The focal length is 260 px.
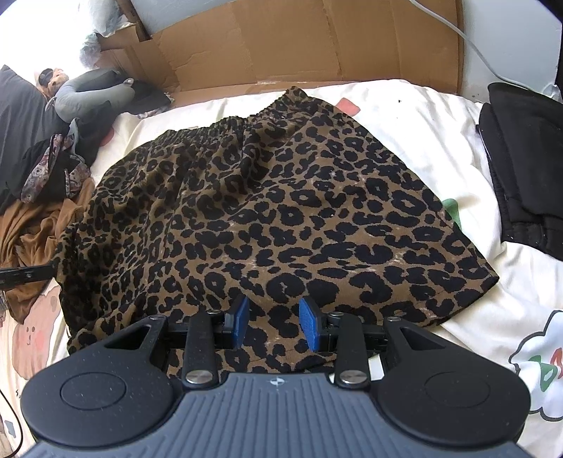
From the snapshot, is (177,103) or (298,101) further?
(177,103)

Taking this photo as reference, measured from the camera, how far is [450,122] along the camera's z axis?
10.85 inches

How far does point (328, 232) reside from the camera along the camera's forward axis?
25.2cm

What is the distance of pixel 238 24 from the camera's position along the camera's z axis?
41.9 centimetres

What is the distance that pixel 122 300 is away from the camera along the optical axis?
291 millimetres

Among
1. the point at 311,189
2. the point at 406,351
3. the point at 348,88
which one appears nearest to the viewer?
the point at 406,351

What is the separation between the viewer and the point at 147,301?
0.830 ft

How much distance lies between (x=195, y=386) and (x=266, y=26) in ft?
1.919

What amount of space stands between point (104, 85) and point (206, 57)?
0.384 m

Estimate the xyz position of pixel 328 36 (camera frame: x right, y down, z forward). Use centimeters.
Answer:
(9.1, -37.3, 36.8)

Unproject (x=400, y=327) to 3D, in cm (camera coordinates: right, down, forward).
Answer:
(4.2, 3.0, 8.1)

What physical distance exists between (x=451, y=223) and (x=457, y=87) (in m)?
0.318

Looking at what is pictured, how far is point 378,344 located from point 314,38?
51.6cm

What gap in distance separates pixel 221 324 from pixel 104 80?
0.924m

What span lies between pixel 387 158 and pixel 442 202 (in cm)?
8.3

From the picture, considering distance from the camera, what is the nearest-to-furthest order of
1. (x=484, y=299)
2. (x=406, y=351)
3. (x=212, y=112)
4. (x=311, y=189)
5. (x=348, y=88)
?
(x=406, y=351) → (x=484, y=299) → (x=311, y=189) → (x=348, y=88) → (x=212, y=112)

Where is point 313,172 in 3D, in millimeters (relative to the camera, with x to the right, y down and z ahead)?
(38, -76, 285)

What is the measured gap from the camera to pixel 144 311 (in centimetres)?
24.8

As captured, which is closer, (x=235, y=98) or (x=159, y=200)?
(x=159, y=200)

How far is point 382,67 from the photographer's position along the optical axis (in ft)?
1.224

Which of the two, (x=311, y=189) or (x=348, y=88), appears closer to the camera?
(x=311, y=189)

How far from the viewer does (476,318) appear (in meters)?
0.163

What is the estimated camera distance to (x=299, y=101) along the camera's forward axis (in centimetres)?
36.4
